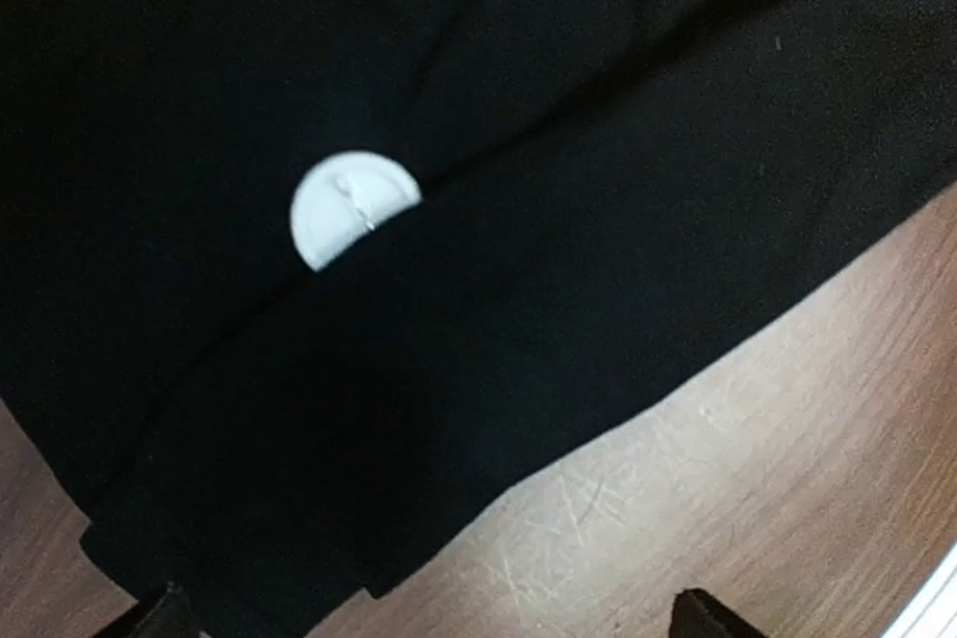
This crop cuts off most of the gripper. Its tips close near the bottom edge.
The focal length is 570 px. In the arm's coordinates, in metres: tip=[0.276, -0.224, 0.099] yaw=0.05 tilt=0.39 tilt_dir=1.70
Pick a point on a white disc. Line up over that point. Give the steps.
White disc: at (355, 210)
Going straight down, the gripper lands at: (439, 486)
Gap right in the image ≈ -0.027 m
Gap up in the image ≈ 0.087 m
Image right, in the arm's axes = (cos(yaw), sin(yaw)) = (cos(0.05), sin(0.05)) = (0.999, 0.050)
Image up, in the arm's axes = (-sin(yaw), cos(yaw)) = (-0.050, 0.999)
Move = gap right × image right + gap up × image up = -0.027 × (0.999, 0.050) + 0.087 × (-0.050, 0.999) = (-0.031, 0.086) m
Target = tip + move = (0.276, -0.224) + (-0.031, 0.086) = (0.245, -0.138) m
Distance to move = √((-0.031)² + 0.086²) = 0.091 m
Already lined up (within 0.02 m)? 0.091 ≥ 0.02, so no
